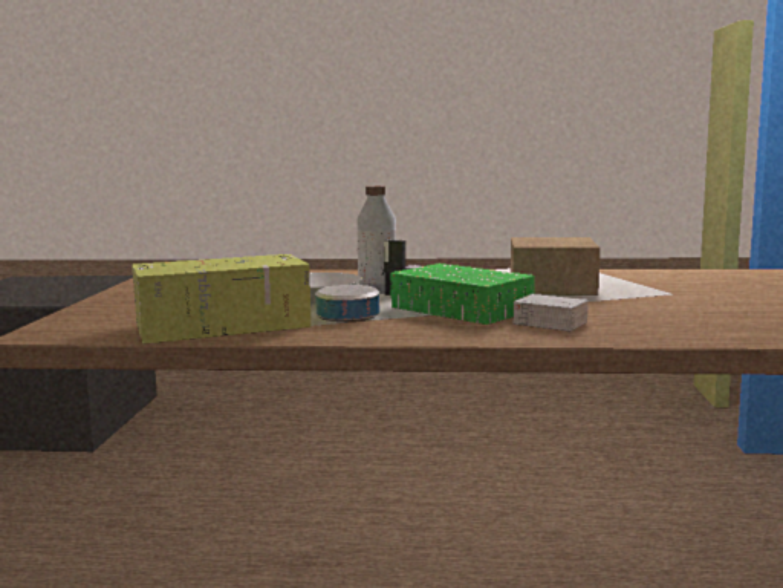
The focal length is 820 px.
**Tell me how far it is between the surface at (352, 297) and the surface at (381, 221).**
8.2 in

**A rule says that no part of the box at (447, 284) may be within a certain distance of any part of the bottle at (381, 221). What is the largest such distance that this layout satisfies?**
3.0 in

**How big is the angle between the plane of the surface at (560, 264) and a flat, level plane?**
90°

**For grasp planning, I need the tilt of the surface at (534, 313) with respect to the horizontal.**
89°

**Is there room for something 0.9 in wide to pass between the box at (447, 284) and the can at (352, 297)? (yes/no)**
Yes

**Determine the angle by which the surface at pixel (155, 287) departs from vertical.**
0°

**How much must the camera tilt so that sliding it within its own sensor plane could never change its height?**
79°

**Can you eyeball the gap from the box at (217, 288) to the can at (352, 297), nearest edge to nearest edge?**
0.8 in

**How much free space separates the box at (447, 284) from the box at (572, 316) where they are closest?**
0.5 in

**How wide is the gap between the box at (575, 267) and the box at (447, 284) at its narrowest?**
3.0 in

